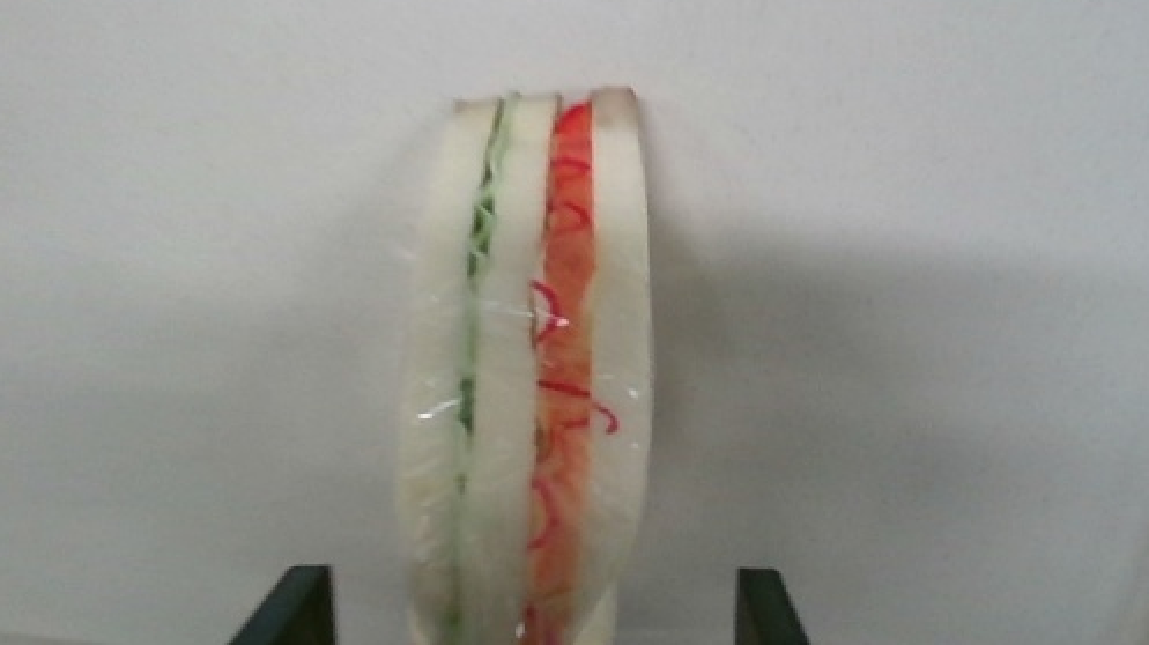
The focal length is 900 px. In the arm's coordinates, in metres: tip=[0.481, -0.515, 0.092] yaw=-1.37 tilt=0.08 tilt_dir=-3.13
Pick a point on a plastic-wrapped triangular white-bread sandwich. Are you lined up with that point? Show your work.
Plastic-wrapped triangular white-bread sandwich: pixel (525, 440)
Where the gripper would land: (542, 586)
Offset right in the picture ≈ -0.003 m
Offset up in the picture ≈ 0.025 m
Picture right, in the arm's axes = (cos(yaw), sin(yaw)) = (cos(-1.37), sin(-1.37)) = (0.199, -0.980)
Picture up, in the arm's axes = (-sin(yaw), cos(yaw)) = (0.980, 0.199)
Move = offset right · picture right + offset up · picture up = -0.003 · (0.199, -0.980) + 0.025 · (0.980, 0.199) = (0.024, 0.008) m
Target = tip + move = (0.481, -0.515) + (0.024, 0.008) = (0.505, -0.507) m
Distance to move = √(0.024² + 0.008²) = 0.025 m
Lined up (within 0.02 m)? 0.025 ≥ 0.02, so no
